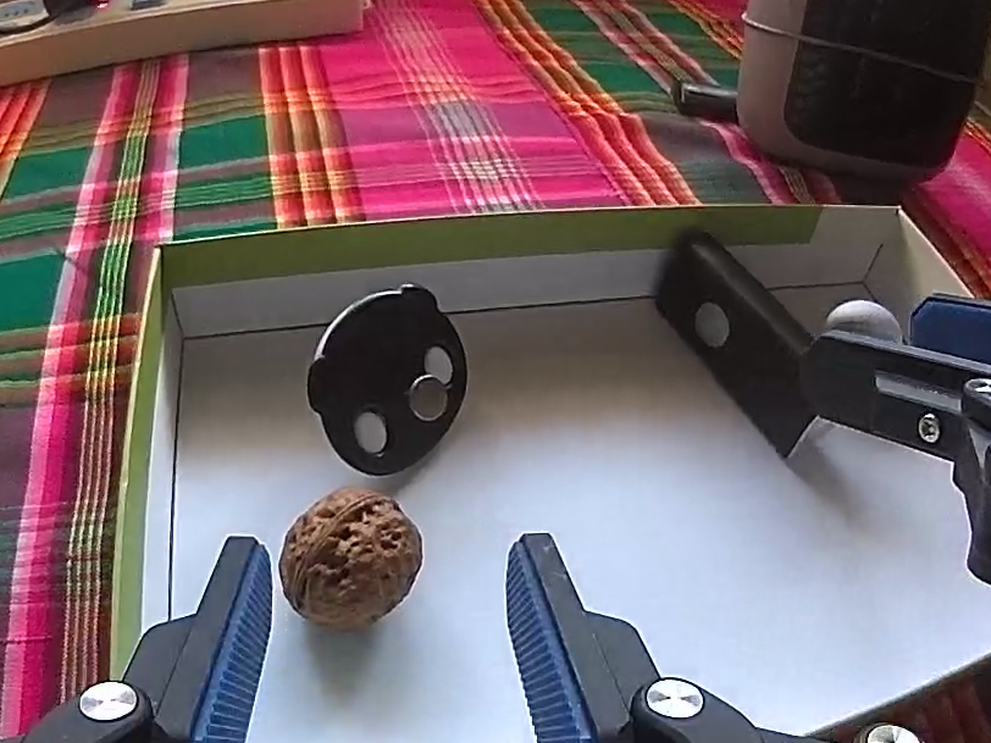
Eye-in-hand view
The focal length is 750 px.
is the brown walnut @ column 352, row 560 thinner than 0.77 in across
Nope.
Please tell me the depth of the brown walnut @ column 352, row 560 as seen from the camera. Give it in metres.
0.14 m.
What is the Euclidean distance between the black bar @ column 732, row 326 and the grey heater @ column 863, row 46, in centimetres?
16 cm.
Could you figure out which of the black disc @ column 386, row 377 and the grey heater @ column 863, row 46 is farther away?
The grey heater.
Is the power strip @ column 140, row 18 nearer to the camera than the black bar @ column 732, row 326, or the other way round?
The black bar.
